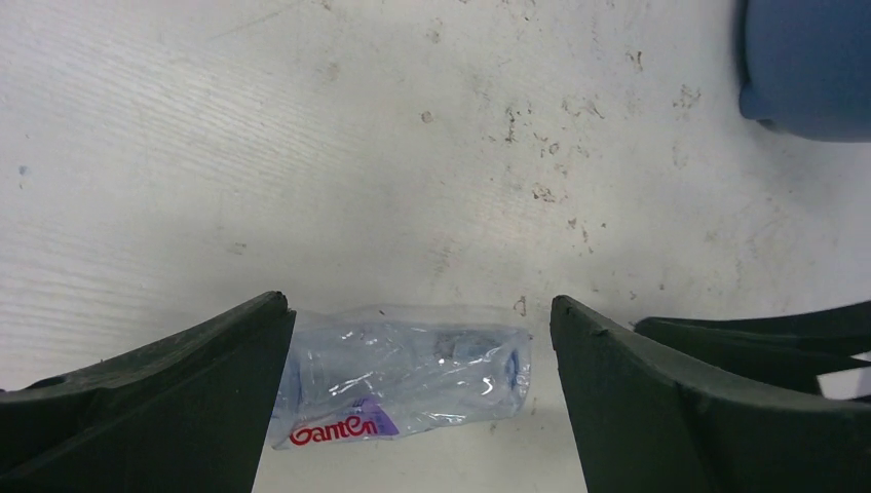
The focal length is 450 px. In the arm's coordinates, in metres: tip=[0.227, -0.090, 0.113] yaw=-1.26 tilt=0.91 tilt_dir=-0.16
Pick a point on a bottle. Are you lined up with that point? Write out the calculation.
Bottle: at (382, 380)
Going straight down, the gripper lands at: (326, 264)
Error right in the image ≈ 0.032 m
Error up in the image ≈ -0.072 m
Image right, in the arm's axes = (cos(yaw), sin(yaw)) = (cos(-1.26), sin(-1.26)) = (0.306, -0.952)
Image up, in the arm's axes = (-sin(yaw), cos(yaw)) = (0.952, 0.306)
Move = error right × image right + error up × image up = 0.032 × (0.306, -0.952) + (-0.072) × (0.952, 0.306) = (-0.059, -0.052) m
New position = tip + move = (0.227, -0.090) + (-0.059, -0.052) = (0.168, -0.142) m
Distance to move = √((-0.059)² + (-0.052)²) = 0.079 m
Lined up (within 0.02 m)? 0.079 ≥ 0.02, so no
